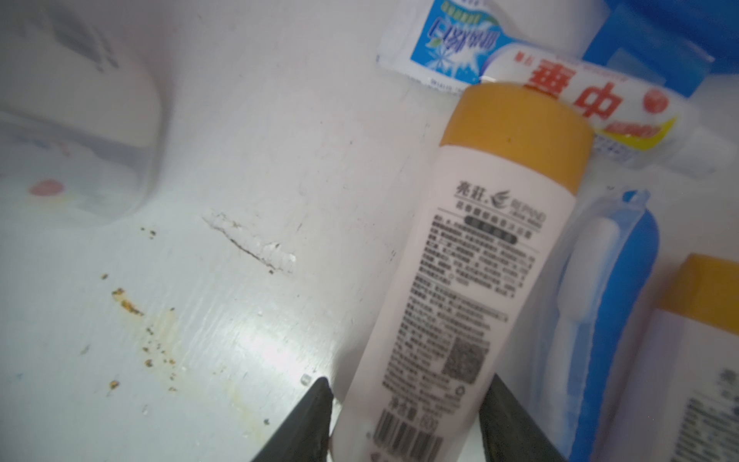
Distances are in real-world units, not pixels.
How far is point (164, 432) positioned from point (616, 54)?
211mm

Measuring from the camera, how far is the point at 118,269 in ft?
0.340

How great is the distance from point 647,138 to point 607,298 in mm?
46

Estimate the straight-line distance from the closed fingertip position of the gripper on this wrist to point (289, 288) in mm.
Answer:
52

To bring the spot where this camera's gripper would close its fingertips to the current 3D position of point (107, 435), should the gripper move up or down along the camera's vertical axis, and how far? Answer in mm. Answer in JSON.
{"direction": "down", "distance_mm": 25}

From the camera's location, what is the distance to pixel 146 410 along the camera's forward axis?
0.350 ft

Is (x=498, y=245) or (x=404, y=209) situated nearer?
(x=498, y=245)

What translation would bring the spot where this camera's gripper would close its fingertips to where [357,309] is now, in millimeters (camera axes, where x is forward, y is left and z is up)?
(3, 13, 26)

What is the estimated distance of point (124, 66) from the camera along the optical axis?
0.082m

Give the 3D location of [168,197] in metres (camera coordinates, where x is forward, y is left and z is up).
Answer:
(0.100, 0.087, 0.016)

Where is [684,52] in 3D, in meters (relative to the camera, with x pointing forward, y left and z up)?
(0.079, -0.091, 0.055)

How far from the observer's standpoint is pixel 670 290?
84 millimetres

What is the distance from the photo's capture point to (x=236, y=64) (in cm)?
9.6

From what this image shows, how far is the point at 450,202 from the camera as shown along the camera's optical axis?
0.067m

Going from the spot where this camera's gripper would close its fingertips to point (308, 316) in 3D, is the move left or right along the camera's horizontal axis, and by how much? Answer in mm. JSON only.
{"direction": "left", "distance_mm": 32}

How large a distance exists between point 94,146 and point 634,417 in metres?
0.183

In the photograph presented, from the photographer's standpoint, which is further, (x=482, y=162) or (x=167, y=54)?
(x=167, y=54)

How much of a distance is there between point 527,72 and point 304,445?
11.6 centimetres

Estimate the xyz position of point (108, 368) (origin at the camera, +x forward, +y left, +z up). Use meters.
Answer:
(0.106, 0.117, -0.049)

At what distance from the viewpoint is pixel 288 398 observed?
0.102 metres

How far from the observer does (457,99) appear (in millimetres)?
92

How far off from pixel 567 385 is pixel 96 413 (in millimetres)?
185

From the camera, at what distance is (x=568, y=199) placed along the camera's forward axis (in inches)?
2.61

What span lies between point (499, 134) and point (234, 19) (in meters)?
0.104

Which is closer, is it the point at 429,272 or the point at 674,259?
the point at 429,272
